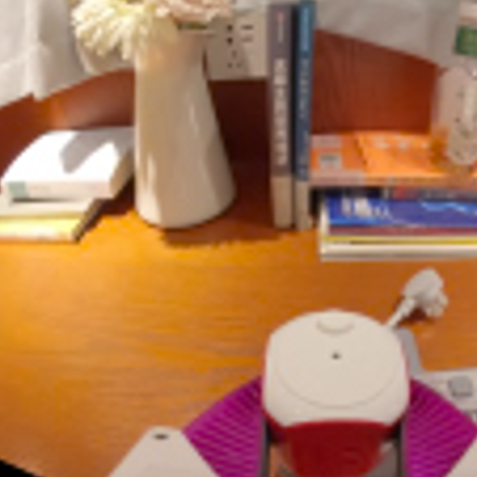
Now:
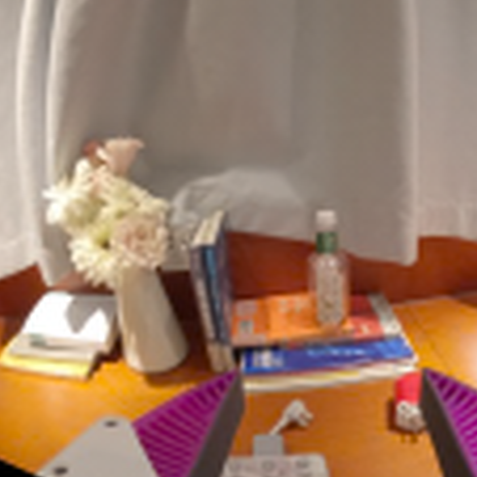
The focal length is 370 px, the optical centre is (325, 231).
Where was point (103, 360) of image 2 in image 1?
[104, 213]
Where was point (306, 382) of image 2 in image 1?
[423, 247]
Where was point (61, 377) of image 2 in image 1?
[43, 240]
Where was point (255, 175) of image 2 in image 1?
out of view
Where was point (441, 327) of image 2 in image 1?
out of view
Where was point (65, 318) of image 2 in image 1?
[60, 158]
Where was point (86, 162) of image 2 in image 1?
out of view
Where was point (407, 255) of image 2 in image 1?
out of view
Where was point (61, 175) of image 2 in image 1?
out of view
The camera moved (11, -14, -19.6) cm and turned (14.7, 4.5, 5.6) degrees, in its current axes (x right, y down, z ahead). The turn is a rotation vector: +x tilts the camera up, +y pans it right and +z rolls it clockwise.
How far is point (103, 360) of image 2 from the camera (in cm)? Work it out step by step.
Match in image 1: (104, 213)
Lens distortion: too large to triangulate
Depth ≈ 59.1 cm
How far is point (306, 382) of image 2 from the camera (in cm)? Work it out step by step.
Match in image 1: (423, 247)
Lens distortion: too large to triangulate
Depth ≈ 55.6 cm
